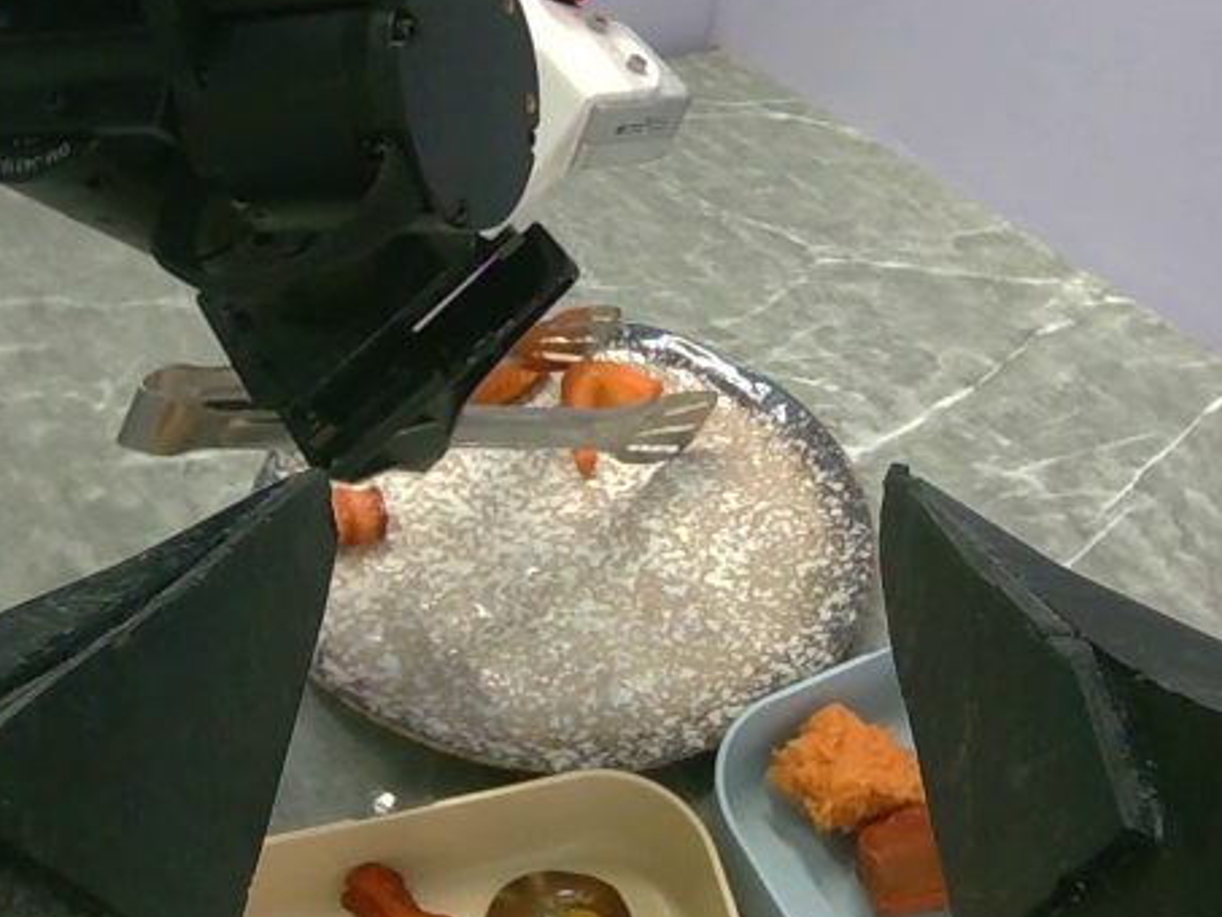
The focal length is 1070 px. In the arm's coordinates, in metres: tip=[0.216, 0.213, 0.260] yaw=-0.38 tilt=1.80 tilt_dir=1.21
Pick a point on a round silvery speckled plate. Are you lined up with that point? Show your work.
Round silvery speckled plate: pixel (543, 621)
Spot straight below the gripper: below the picture
Error right in the picture ≈ -0.020 m
Error up in the picture ≈ 0.177 m
Picture right, in the arm's axes = (cos(yaw), sin(yaw)) = (cos(-0.38), sin(-0.38)) = (0.929, -0.371)
Picture up, in the arm's axes = (-sin(yaw), cos(yaw)) = (0.371, 0.929)
Move = error right * picture right + error up * picture up = -0.020 * (0.929, -0.371) + 0.177 * (0.371, 0.929) = (0.047, 0.172) m
Target = tip + move = (0.216, 0.213) + (0.047, 0.172) = (0.263, 0.385) m
Length of the move = sqrt(0.047^2 + 0.172^2) = 0.178 m
Lined up (within 0.02 m)? 0.178 >= 0.02, so no
